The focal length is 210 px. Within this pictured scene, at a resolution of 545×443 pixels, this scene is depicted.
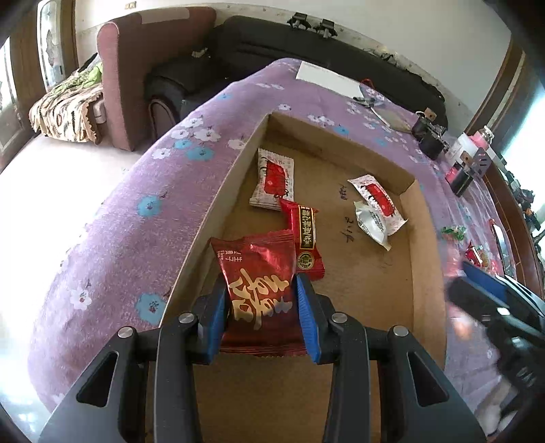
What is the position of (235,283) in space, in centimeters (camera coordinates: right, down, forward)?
(-1.4, 3.1, 10.6)

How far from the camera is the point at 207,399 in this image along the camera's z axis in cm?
9.3

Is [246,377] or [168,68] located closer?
[246,377]

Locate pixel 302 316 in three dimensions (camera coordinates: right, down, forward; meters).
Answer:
(0.019, 0.044, 0.093)

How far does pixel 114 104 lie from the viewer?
831 millimetres

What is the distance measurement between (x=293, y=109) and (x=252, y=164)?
0.535ft

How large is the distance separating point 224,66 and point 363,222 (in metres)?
1.49

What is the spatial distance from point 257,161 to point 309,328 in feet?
0.53

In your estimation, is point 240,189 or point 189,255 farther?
point 240,189

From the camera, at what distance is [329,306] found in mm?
88

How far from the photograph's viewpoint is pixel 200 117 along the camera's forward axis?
0.23 metres

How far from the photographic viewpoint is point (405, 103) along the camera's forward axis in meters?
1.05

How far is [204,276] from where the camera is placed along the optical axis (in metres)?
0.13

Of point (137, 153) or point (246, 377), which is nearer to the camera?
point (246, 377)

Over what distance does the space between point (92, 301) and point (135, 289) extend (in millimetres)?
37

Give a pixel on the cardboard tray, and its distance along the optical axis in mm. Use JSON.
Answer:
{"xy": [424, 245], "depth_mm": 175}

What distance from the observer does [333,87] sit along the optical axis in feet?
1.38

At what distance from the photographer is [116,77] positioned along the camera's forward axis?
2.248 ft
